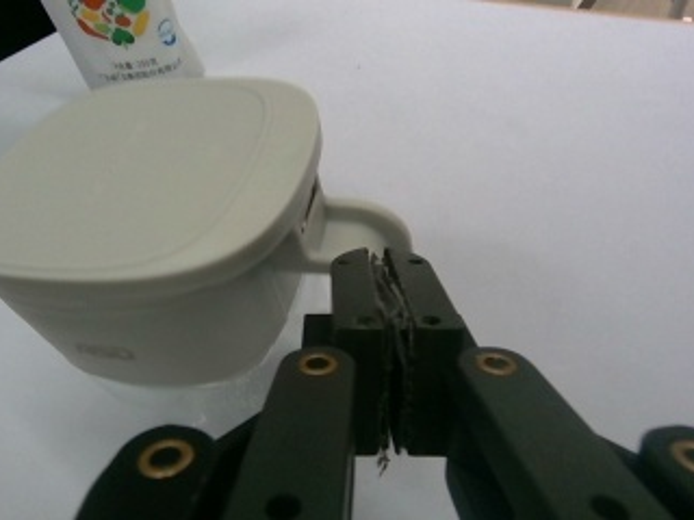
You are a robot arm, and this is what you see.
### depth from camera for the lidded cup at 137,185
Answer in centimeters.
11.3 centimeters.

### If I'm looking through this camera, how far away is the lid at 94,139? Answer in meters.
0.128 meters.

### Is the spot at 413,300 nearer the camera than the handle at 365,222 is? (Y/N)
Y.

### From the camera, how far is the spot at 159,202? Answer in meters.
0.108 meters.

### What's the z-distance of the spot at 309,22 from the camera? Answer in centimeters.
41.6 centimeters.

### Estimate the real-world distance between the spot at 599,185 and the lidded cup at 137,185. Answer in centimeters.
22.7 centimeters.

